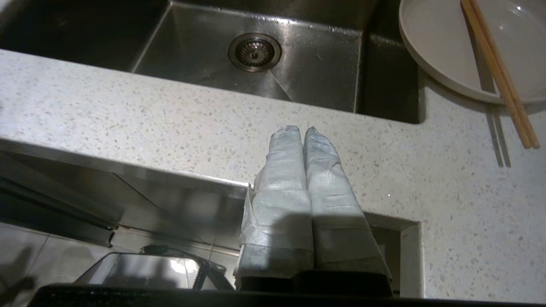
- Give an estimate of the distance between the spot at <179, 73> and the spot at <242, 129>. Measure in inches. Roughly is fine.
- Approx. 15 inches
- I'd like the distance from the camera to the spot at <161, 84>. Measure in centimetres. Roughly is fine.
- Approx. 29 centimetres
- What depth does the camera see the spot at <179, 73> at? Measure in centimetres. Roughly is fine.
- Approx. 58 centimetres
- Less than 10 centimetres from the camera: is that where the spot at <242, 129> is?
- No
